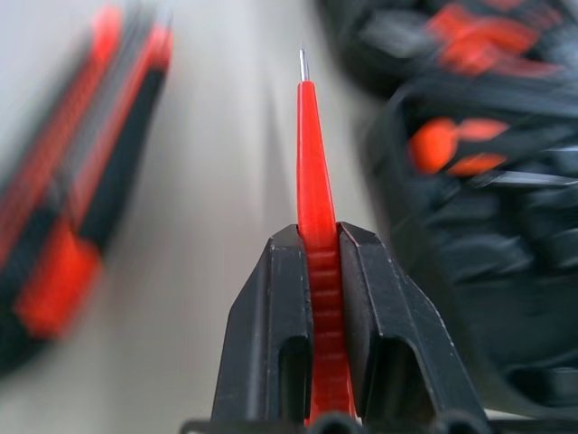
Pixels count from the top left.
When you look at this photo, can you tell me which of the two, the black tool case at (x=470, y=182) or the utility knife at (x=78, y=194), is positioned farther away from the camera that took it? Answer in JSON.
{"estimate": "black tool case"}
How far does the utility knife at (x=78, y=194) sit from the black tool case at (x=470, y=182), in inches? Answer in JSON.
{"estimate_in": 6.5}
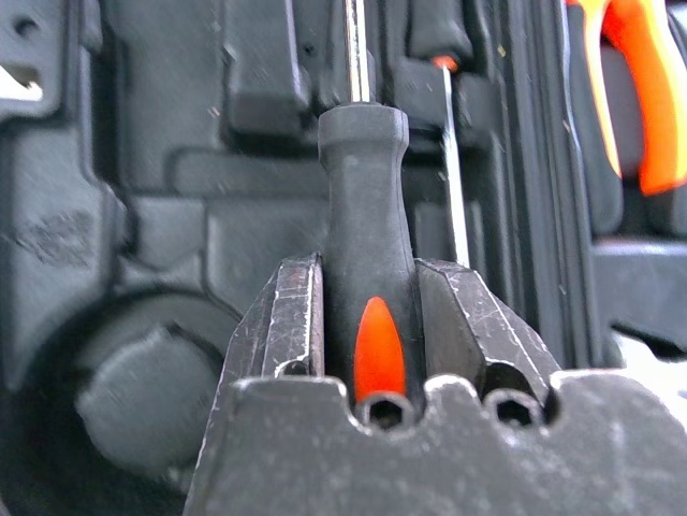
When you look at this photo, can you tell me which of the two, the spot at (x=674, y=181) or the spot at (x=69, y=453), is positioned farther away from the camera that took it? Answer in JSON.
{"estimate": "spot at (x=674, y=181)"}
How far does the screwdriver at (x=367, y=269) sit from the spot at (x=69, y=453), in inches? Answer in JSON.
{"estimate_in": 3.1}
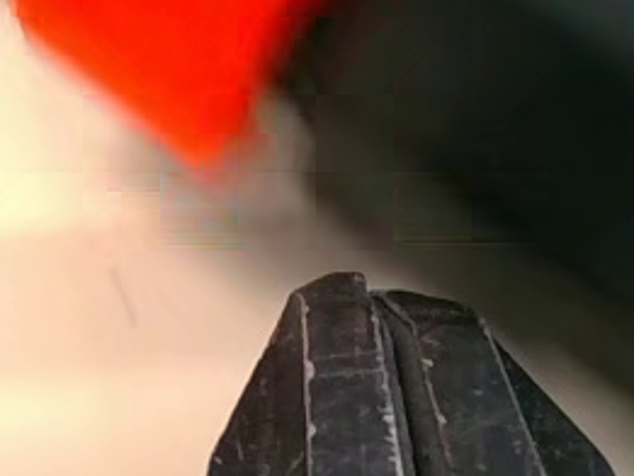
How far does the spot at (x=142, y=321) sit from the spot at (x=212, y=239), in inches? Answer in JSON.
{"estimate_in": 0.5}
